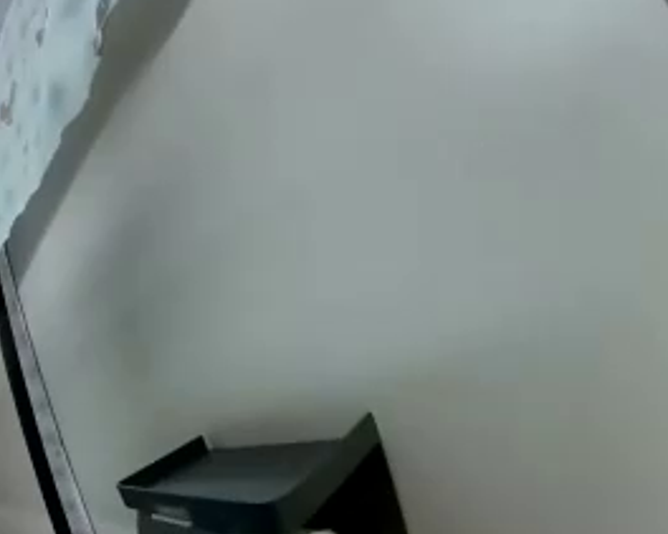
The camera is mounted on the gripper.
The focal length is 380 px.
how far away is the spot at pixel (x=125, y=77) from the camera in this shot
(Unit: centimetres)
34.4cm.
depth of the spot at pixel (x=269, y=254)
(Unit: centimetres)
About 27.3cm.
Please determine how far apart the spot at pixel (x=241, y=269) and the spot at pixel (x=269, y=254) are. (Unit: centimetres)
Just about 2.9cm.
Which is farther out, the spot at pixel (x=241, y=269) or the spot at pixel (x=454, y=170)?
The spot at pixel (x=241, y=269), I'd say.
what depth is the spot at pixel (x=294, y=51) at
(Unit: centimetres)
Roughly 25.3cm from the viewpoint.
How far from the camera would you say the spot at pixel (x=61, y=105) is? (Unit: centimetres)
Close to 36.4cm.
